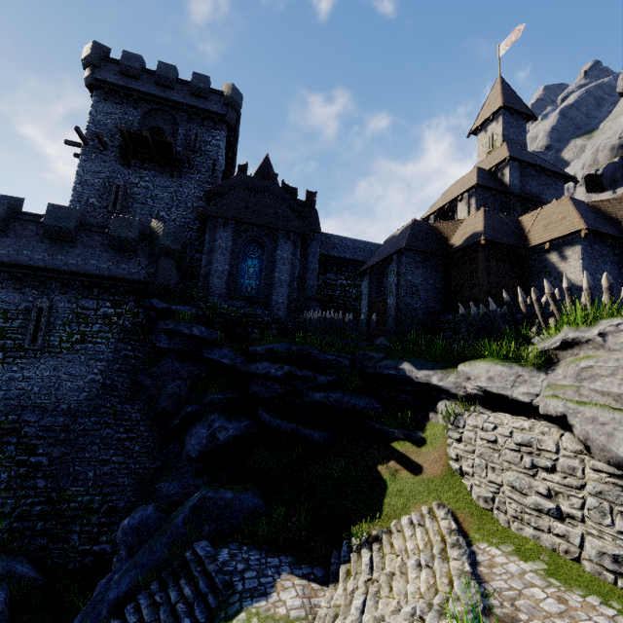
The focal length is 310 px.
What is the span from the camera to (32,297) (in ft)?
53.2

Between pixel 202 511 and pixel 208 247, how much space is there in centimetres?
1383

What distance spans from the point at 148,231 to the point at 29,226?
781 cm

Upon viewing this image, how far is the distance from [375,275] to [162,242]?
1428cm

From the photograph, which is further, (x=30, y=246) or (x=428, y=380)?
(x=30, y=246)

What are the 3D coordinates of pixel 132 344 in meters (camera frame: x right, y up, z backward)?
(-9.83, -1.79, -17.14)

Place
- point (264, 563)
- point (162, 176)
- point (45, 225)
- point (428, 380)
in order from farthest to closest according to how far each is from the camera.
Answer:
1. point (162, 176)
2. point (45, 225)
3. point (428, 380)
4. point (264, 563)

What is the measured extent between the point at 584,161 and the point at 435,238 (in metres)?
79.8

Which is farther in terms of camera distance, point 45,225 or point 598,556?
point 45,225

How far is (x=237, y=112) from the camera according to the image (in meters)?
26.8

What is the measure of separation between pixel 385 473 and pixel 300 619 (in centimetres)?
501

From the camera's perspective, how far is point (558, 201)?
18.3m

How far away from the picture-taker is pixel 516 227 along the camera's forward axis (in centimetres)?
1944

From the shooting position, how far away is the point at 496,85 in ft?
102

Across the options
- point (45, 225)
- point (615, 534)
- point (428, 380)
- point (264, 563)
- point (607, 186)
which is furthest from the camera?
point (607, 186)

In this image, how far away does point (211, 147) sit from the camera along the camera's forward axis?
84.6 feet

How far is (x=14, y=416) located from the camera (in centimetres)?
1512

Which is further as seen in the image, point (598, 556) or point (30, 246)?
point (30, 246)

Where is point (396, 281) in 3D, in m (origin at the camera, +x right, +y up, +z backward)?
(5.39, 1.88, -19.70)

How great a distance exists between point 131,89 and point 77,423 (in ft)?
80.2

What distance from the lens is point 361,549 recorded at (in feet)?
29.6

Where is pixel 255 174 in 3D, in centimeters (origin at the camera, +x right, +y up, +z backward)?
(-658, 1608, -3662)

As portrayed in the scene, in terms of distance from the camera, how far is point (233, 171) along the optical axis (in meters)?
36.2
